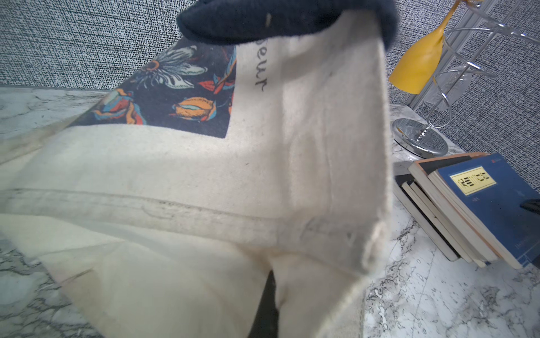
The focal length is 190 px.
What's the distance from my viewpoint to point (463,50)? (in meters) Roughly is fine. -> 0.55 m
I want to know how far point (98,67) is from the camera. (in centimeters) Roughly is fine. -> 38 cm
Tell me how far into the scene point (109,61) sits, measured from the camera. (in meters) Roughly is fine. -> 0.38 m
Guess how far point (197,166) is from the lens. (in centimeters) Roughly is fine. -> 11 cm
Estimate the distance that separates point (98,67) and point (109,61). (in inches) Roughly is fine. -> 1 in
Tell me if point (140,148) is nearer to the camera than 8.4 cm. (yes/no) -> No
